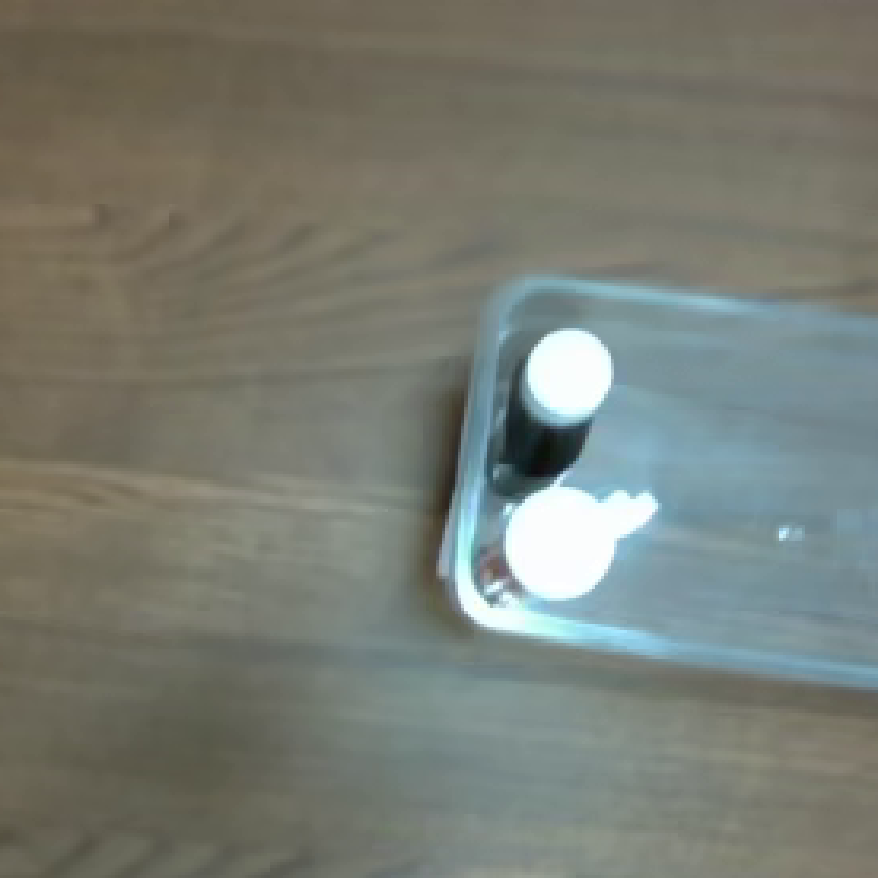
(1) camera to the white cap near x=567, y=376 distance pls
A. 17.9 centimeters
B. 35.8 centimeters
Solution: B
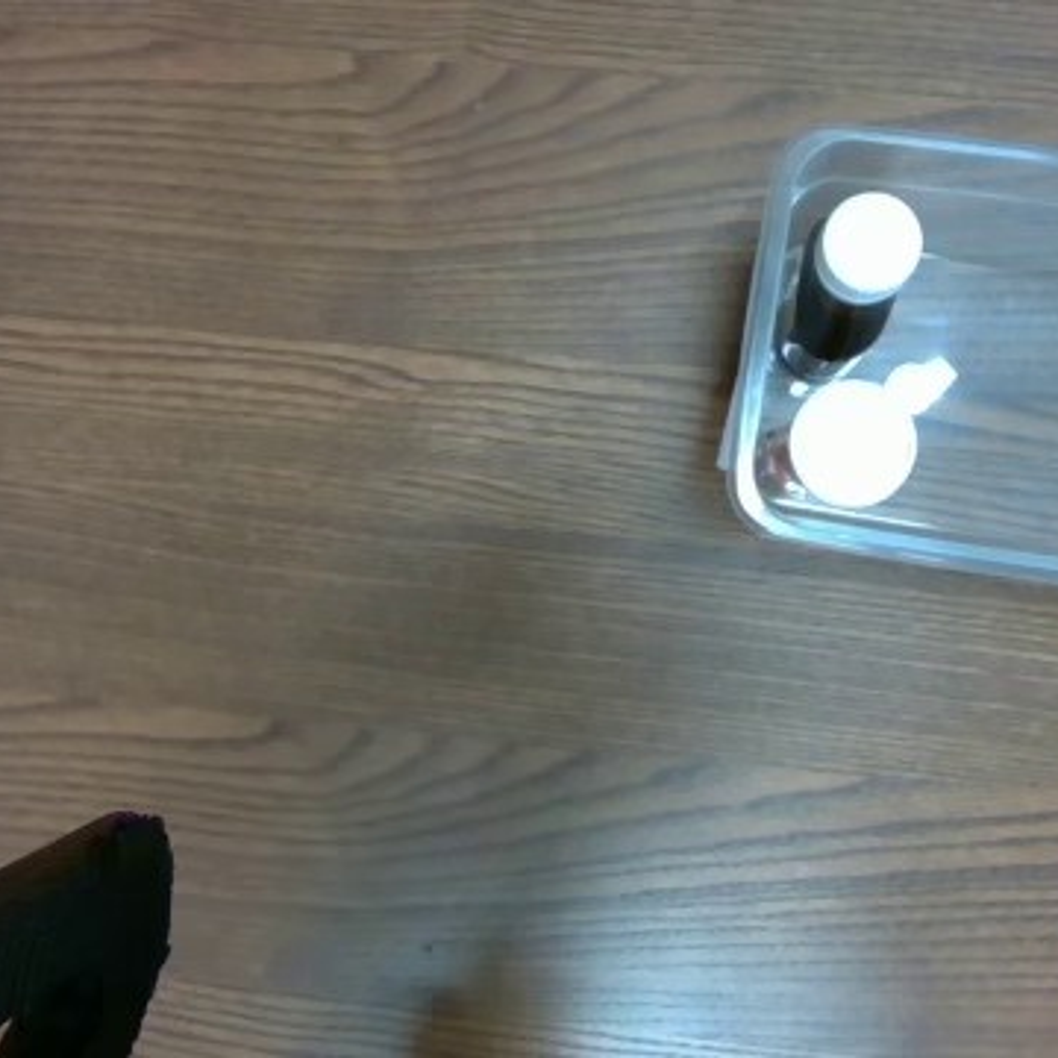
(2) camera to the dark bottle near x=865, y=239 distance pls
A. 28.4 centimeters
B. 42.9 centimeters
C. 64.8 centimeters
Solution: A
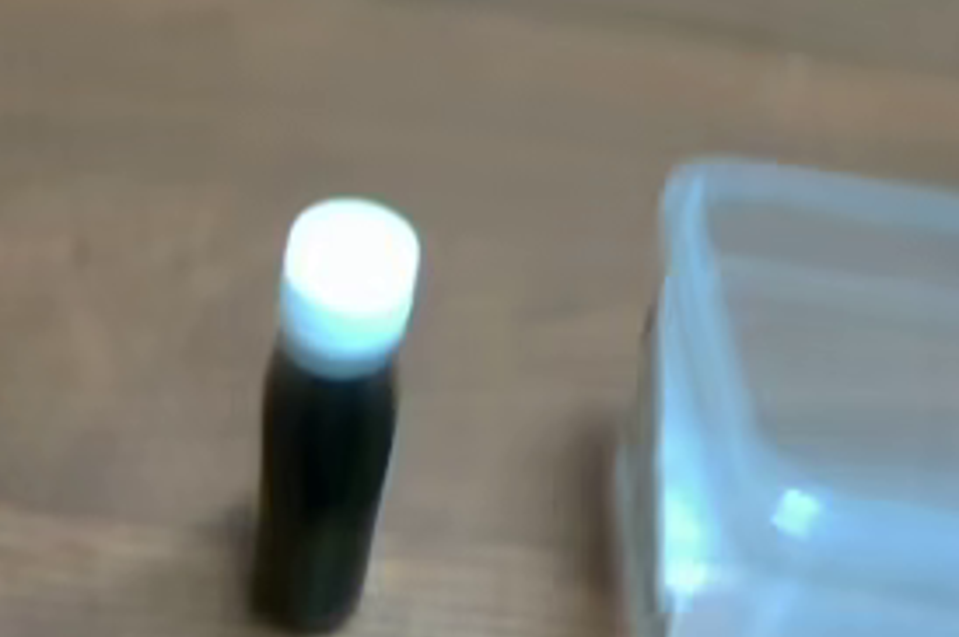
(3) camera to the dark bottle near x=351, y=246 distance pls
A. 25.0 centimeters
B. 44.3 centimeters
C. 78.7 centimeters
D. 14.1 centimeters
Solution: A
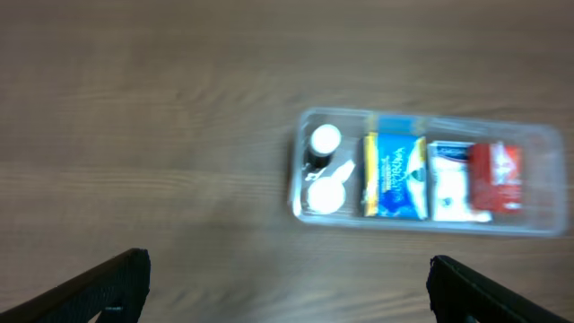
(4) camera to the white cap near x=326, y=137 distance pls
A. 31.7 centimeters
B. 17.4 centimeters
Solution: A
